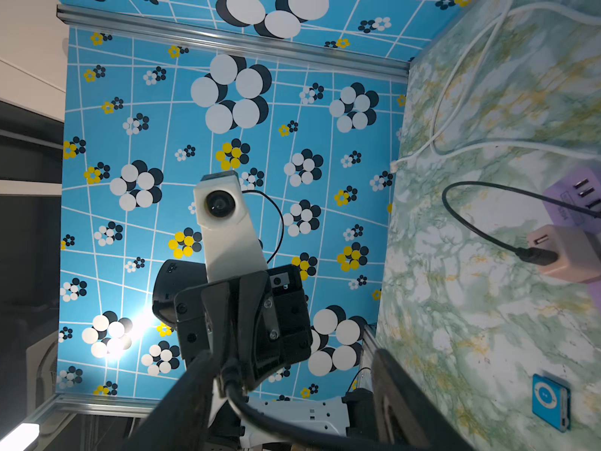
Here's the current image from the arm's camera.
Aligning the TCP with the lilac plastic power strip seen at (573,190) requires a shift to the right.
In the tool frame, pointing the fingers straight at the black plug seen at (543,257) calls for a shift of 0.220 metres to the right and 0.036 metres down.
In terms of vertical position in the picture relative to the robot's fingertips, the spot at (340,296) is further up.
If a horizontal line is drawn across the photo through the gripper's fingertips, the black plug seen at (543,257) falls above it.
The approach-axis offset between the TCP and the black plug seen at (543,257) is 0.120 metres.
